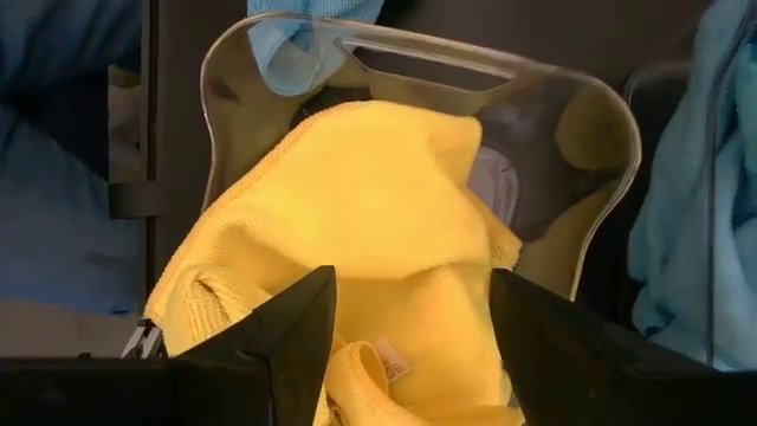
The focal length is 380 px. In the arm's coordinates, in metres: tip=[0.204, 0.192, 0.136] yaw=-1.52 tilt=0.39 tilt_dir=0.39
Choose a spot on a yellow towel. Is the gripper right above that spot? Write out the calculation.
Yellow towel: pixel (356, 201)
Where the gripper would land: (423, 258)
Gap right in the picture: about -0.029 m
Gap up in the picture: about 0.024 m
Picture right, in the arm's axes = (cos(yaw), sin(yaw)) = (cos(-1.52), sin(-1.52)) = (0.051, -0.999)
Picture up, in the arm's axes = (-sin(yaw), cos(yaw)) = (0.999, 0.051)
Move = gap right * picture right + gap up * picture up = -0.029 * (0.051, -0.999) + 0.024 * (0.999, 0.051) = (0.022, 0.030) m
Target = tip + move = (0.204, 0.192) + (0.022, 0.030) = (0.226, 0.222) m
Distance to move = sqrt(0.022^2 + 0.030^2) = 0.037 m
Lined up (within 0.02 m)? 0.037 >= 0.02, so no
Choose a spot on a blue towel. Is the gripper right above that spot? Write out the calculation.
Blue towel: pixel (298, 57)
Where the gripper would land: (423, 258)
Gap right in the picture: about -0.077 m
Gap up in the picture: about 0.116 m
Picture right, in the arm's axes = (cos(yaw), sin(yaw)) = (cos(-1.52), sin(-1.52)) = (0.051, -0.999)
Picture up, in the arm's axes = (-sin(yaw), cos(yaw)) = (0.999, 0.051)
Move = gap right * picture right + gap up * picture up = -0.077 * (0.051, -0.999) + 0.116 * (0.999, 0.051) = (0.112, 0.083) m
Target = tip + move = (0.204, 0.192) + (0.112, 0.083) = (0.316, 0.275) m
Distance to move = sqrt(0.112^2 + 0.083^2) = 0.139 m
Lined up (within 0.02 m)? 0.139 >= 0.02, so no
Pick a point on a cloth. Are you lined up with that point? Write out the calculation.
Cloth: pixel (668, 252)
Where the gripper would land: (423, 258)
Gap right in the picture: about 0.121 m
Gap up in the picture: about 0.001 m
Picture right, in the arm's axes = (cos(yaw), sin(yaw)) = (cos(-1.52), sin(-1.52)) = (0.051, -0.999)
Picture up, in the arm's axes = (-sin(yaw), cos(yaw)) = (0.999, 0.051)
Move = gap right * picture right + gap up * picture up = 0.121 * (0.051, -0.999) + 0.001 * (0.999, 0.051) = (0.007, -0.121) m
Target = tip + move = (0.204, 0.192) + (0.007, -0.121) = (0.211, 0.071) m
Distance to move = sqrt(0.007^2 + (-0.121)^2) = 0.121 m
Lined up (within 0.02 m)? 0.121 >= 0.02, so no
